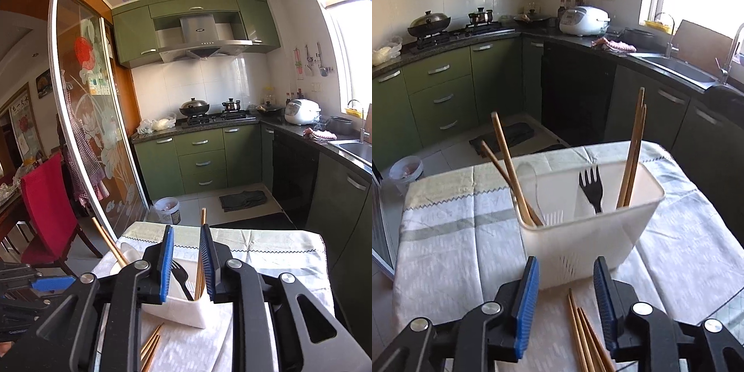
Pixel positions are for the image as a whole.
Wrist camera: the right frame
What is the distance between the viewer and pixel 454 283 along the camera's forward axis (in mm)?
301

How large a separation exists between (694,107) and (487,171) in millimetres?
814

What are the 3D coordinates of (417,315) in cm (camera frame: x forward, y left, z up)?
(25.8, 20.3, -17.8)

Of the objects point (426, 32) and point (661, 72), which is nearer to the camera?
point (661, 72)

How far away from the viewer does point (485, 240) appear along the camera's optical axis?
14.05 inches

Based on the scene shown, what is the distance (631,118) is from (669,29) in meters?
0.77

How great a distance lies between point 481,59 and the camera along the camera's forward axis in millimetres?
1456

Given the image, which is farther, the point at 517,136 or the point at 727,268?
the point at 517,136

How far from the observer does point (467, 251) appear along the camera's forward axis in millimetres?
342

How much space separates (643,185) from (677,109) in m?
0.81

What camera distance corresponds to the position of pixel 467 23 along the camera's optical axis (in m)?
1.56

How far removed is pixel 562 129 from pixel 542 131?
26.8 centimetres

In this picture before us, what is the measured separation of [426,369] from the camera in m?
0.05

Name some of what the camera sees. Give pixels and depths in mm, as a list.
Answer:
- cloth-covered table (444, 262): 324 mm
- white plastic utensil basket (591, 239): 229 mm
- black fork (591, 187): 264 mm

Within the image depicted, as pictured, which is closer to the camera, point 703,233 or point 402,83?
point 703,233

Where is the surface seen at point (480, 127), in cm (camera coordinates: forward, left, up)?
(182.1, 63.1, 48.6)

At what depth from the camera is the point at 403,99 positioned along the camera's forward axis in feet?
4.13

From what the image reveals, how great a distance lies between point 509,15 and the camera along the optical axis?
5.784 ft
